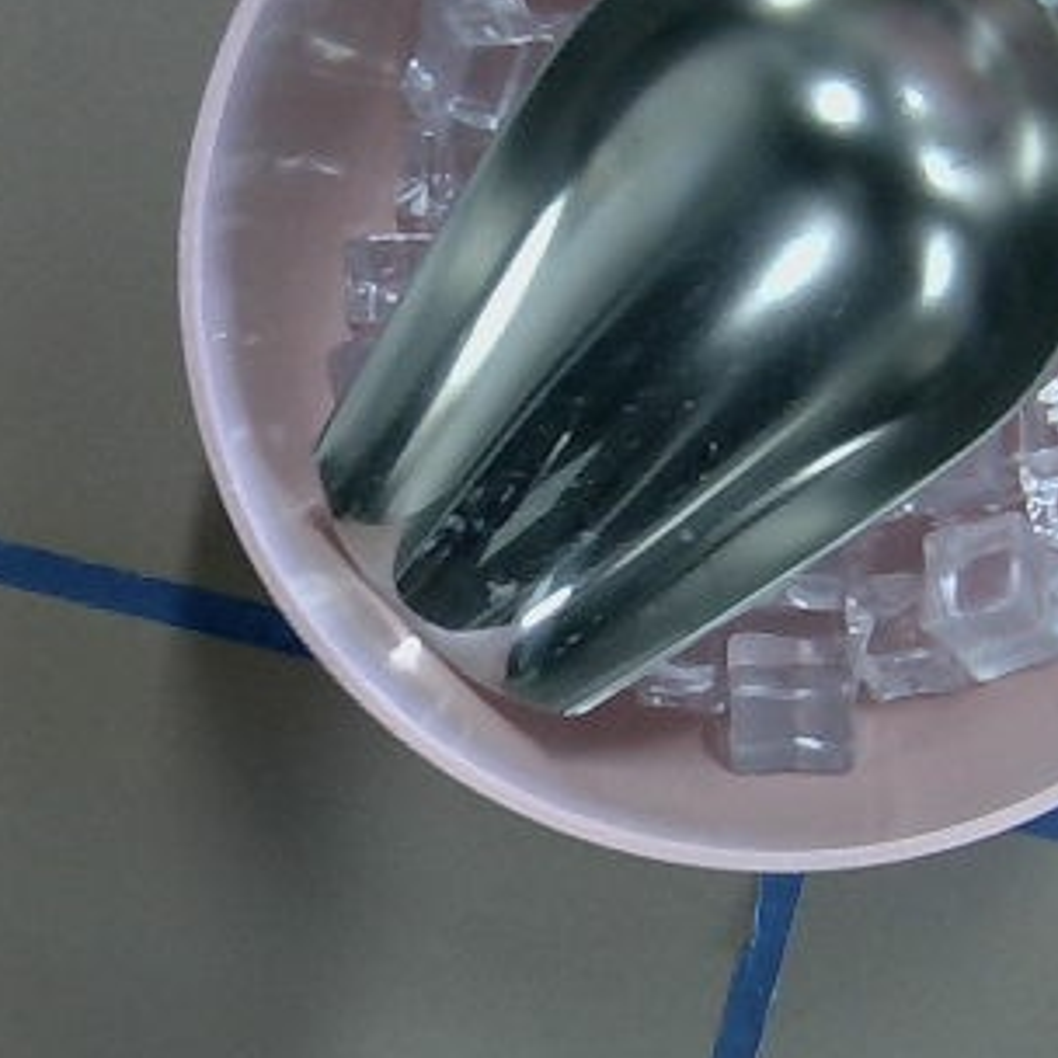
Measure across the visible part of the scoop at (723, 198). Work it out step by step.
Real span ≈ 9.6 cm
Endpoints: (540, 77), (1018, 395)
Span in the image = √((1018 - 540)² + (395 - 77)²) = 574 px
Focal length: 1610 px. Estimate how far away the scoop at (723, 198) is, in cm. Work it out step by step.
Distance = focal length × real span / span in the image = 1610 × 9.6 / 574 = 26.9 cm
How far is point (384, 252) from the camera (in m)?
0.322
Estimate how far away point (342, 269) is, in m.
0.320
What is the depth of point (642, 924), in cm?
36.6
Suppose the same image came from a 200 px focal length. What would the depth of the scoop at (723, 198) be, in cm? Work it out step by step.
Distance = focal length × real span / span in the image = 200 × 9.6 / 574 = 3.3 cm
